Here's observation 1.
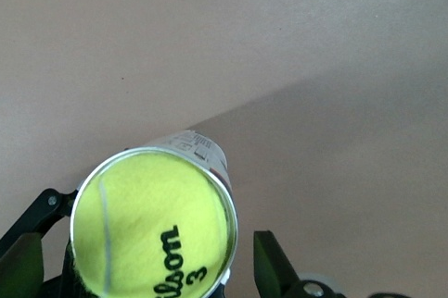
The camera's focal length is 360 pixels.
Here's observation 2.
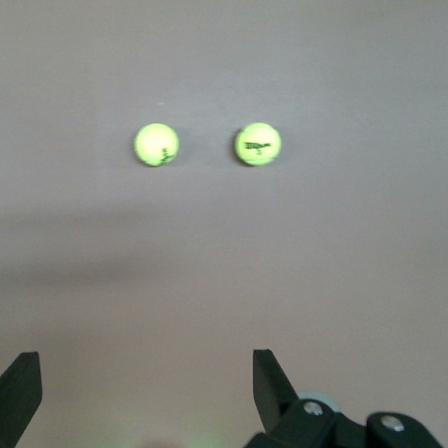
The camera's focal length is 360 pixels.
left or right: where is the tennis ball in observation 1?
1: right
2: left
2

